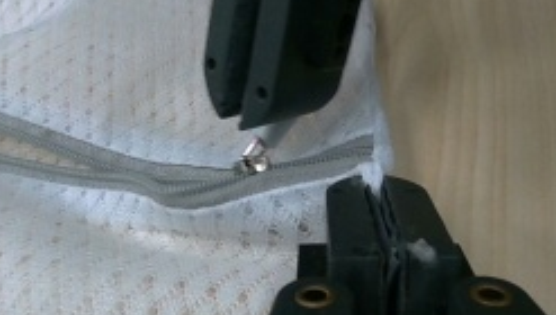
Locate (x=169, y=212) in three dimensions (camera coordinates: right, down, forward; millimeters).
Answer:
(-25, 13, 120)

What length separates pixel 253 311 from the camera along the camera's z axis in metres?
0.099

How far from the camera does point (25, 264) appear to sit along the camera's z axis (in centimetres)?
12.7

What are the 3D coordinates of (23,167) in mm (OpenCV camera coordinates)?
(-72, 3, 148)

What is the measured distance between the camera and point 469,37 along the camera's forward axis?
152mm

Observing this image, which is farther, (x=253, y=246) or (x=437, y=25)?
(x=437, y=25)

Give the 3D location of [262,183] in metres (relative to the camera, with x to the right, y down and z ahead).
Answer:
(-0.003, 0.006, 0.113)

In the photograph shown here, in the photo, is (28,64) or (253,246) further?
(28,64)

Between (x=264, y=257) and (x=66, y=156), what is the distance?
0.075 m

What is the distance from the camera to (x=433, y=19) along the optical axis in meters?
0.160

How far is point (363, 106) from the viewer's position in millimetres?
138

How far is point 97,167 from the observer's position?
14.1 cm

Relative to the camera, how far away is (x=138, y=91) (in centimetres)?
15.4

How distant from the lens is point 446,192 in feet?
0.392

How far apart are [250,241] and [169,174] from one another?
36mm

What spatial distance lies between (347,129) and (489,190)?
0.132ft

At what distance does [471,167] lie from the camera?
123 mm

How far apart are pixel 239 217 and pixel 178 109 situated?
0.051 meters

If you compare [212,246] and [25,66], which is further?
[25,66]

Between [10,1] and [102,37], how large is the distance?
5.0cm
